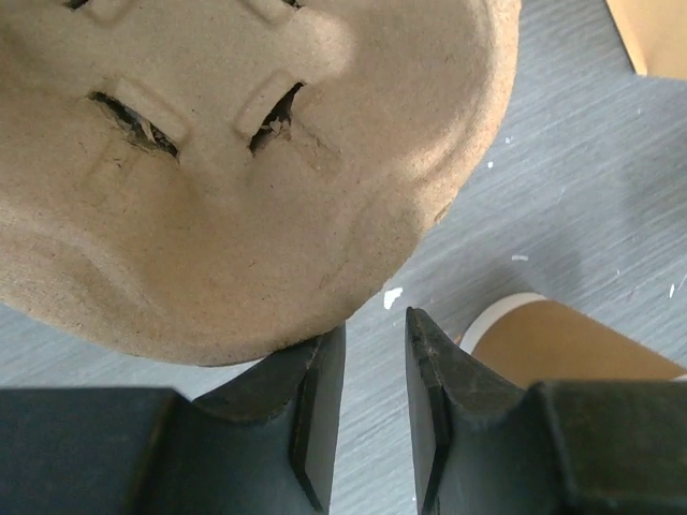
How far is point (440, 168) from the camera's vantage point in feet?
0.326

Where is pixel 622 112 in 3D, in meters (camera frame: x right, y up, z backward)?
(0.122, 0.064, -0.193)

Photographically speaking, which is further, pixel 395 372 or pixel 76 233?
pixel 395 372

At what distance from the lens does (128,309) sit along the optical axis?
96 millimetres

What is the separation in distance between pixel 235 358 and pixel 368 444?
0.476 feet

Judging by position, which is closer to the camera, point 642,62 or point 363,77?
point 363,77

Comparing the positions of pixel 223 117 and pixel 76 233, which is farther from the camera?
pixel 223 117

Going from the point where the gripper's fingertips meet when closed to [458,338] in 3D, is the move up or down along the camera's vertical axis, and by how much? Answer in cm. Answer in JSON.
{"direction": "down", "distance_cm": 2.0}

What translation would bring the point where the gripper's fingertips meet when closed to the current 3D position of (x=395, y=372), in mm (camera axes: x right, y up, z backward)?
(15, -35, -64)

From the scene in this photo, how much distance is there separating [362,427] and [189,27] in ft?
0.590

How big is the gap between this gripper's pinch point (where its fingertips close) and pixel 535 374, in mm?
73

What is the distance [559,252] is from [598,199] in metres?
0.031

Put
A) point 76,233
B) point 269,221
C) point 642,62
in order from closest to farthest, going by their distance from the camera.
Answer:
point 76,233 < point 269,221 < point 642,62

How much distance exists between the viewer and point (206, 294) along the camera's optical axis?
0.105 m

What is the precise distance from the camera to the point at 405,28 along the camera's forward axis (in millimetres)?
102

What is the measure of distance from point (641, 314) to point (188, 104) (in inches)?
10.41

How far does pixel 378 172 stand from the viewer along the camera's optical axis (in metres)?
0.103

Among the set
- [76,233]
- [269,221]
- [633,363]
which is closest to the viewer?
[76,233]

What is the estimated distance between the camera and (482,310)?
21.5cm

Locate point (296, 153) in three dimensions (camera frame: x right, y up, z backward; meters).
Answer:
(-0.011, 0.026, -0.117)

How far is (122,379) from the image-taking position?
0.172 m

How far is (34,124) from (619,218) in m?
0.234

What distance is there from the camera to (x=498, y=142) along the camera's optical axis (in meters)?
0.180

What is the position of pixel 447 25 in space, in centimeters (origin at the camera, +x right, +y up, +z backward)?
(2.2, 4.9, -9.6)

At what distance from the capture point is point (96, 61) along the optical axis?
106mm

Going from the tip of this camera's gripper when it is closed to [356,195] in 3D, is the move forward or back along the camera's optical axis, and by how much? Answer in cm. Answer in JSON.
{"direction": "back", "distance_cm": 4.5}

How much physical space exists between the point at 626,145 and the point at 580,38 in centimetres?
5.8
